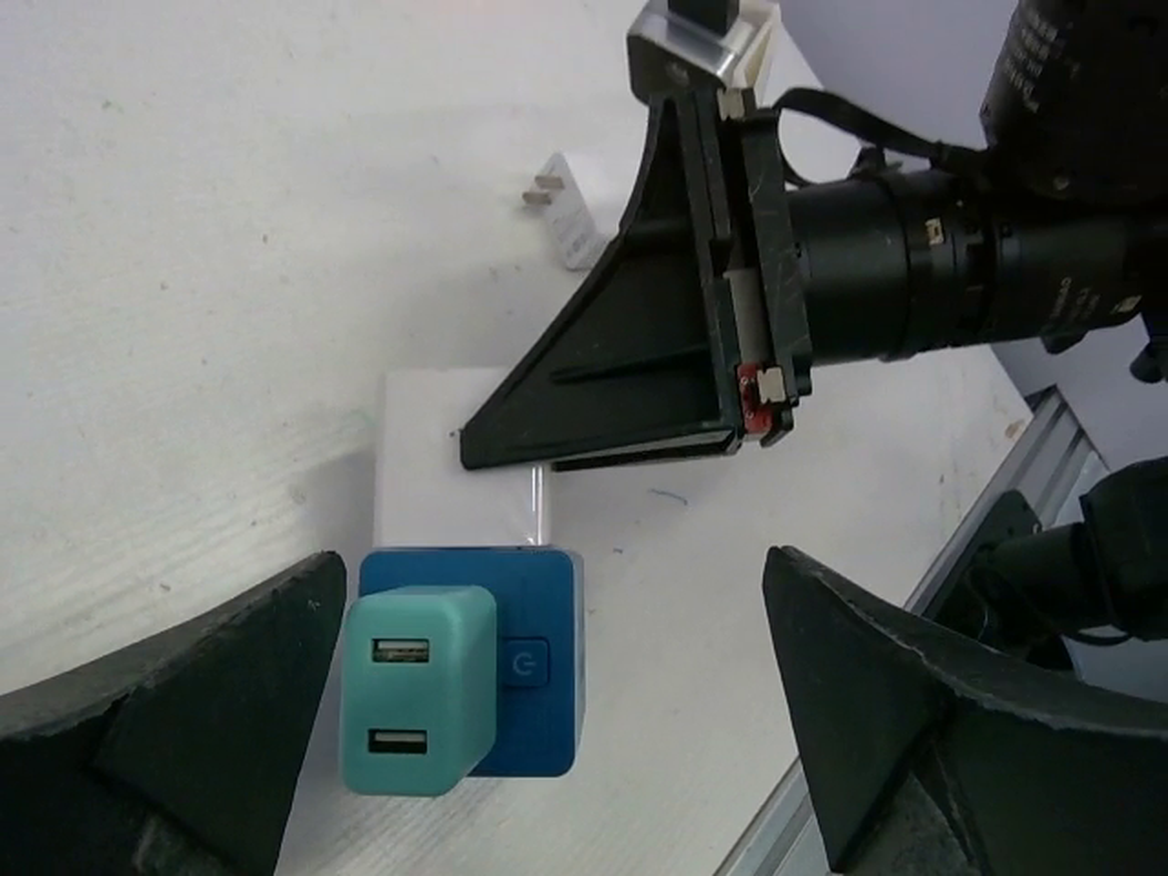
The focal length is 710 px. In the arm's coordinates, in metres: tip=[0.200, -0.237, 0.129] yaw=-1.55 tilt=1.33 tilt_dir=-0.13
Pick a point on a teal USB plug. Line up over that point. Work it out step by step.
Teal USB plug: pixel (420, 670)
Spot straight below the gripper: (487, 596)
Error right in the image ≈ -0.019 m
Error up in the image ≈ -0.022 m
Image right, in the arm's axes = (cos(yaw), sin(yaw)) = (cos(-1.55), sin(-1.55)) = (0.021, -1.000)
Image up, in the arm's axes = (-sin(yaw), cos(yaw)) = (1.000, 0.021)
Move = error right × image right + error up × image up = -0.019 × (0.021, -1.000) + (-0.022) × (1.000, 0.021) = (-0.022, 0.019) m
Target = tip + move = (0.200, -0.237) + (-0.022, 0.019) = (0.178, -0.218) m
Distance to move = √((-0.022)² + 0.019²) = 0.029 m
Already lined up (within 0.02 m)? 0.029 ≥ 0.02, so no
